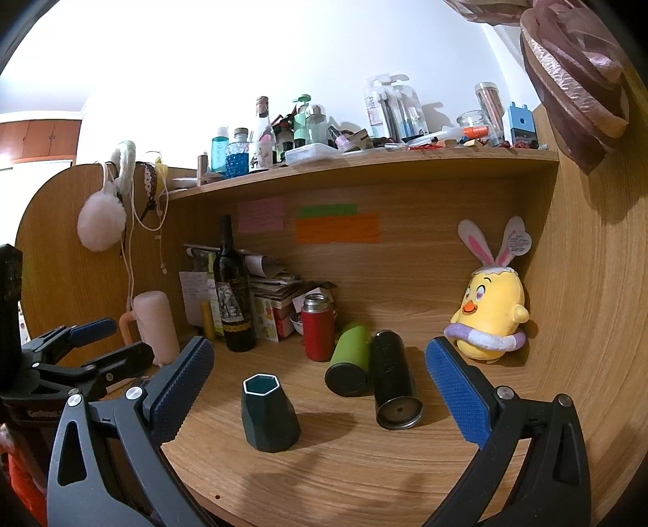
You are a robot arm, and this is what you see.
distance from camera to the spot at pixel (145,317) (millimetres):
400
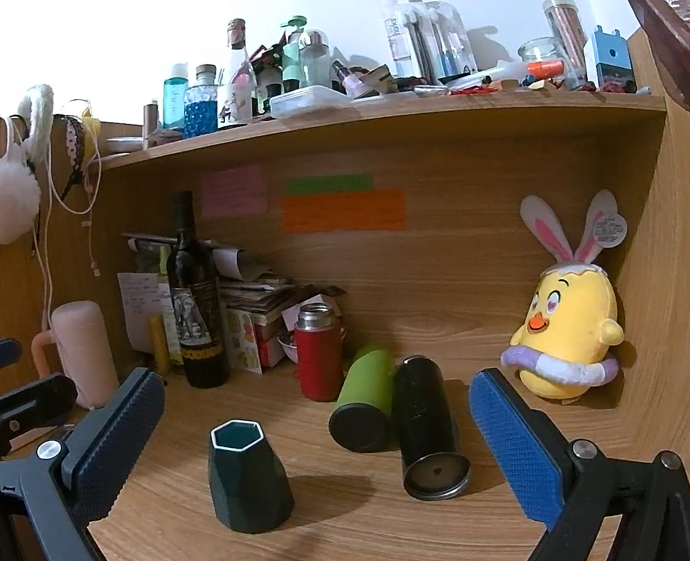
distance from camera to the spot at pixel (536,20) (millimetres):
407
